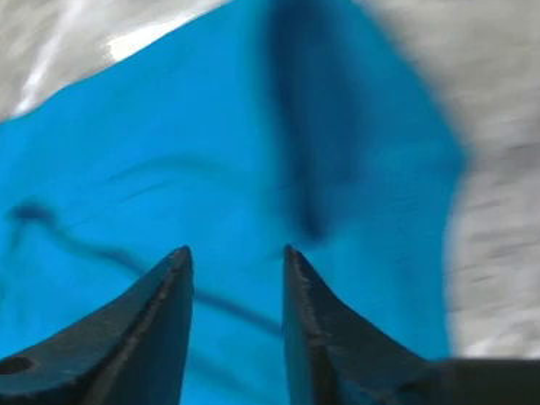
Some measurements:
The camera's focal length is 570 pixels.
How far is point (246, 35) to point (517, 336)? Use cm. 13.2 centimetres
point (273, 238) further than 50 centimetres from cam Nope
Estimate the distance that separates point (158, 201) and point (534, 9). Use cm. 14.3 centimetres
